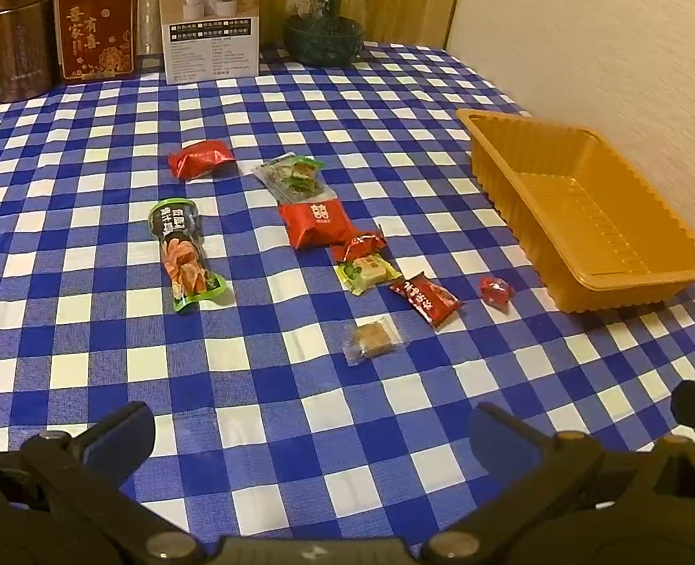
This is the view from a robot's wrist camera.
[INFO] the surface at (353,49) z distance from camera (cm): 68.8
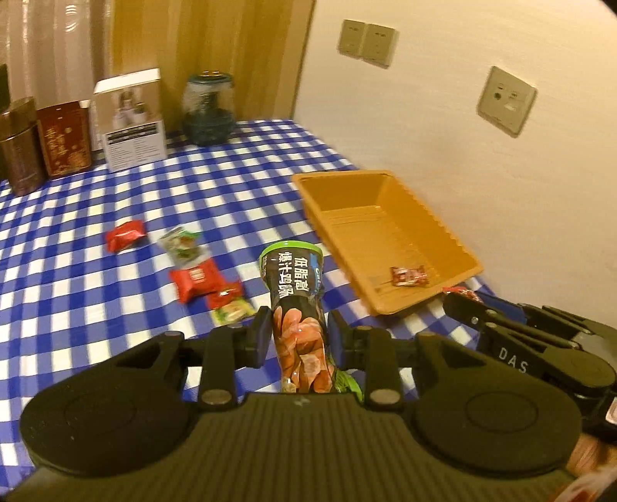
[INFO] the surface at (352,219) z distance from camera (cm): 50.3
